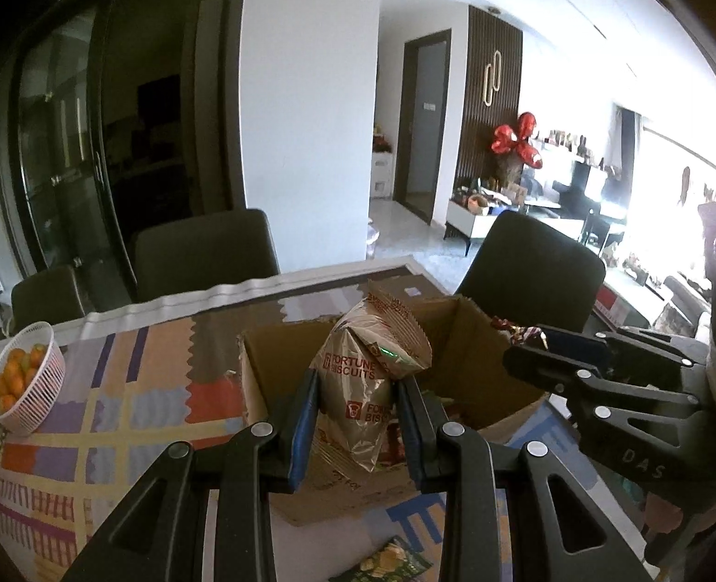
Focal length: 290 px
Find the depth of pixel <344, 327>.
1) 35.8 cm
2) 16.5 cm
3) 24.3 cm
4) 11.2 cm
4)
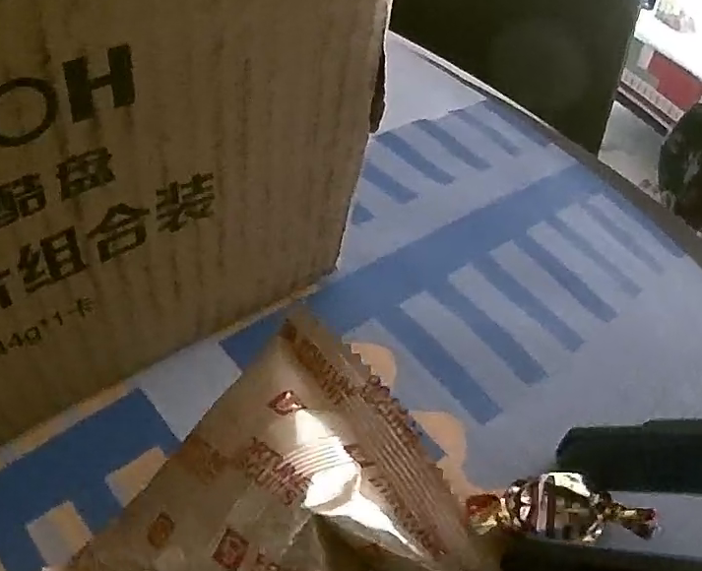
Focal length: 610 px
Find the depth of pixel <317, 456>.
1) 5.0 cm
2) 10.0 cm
2)
